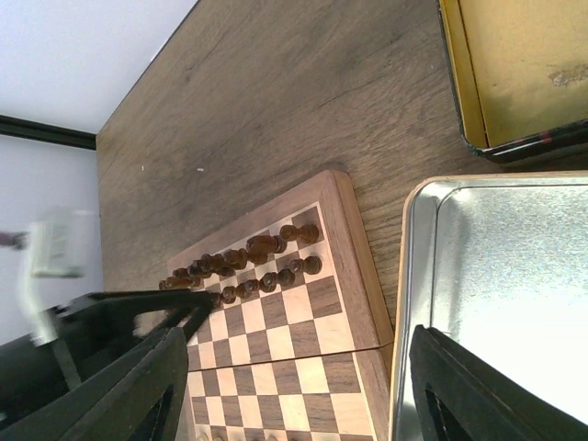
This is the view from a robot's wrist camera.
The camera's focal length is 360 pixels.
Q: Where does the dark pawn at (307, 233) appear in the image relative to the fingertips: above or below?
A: above
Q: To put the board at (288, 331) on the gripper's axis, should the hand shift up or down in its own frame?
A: down
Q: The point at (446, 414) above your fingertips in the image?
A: no
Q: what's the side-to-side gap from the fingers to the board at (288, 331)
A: 0.7 cm to the left
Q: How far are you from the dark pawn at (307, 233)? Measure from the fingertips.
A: ~20.1 cm
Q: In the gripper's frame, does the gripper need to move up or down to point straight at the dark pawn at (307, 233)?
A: down
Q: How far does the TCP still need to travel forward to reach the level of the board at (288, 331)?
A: ~17.3 cm
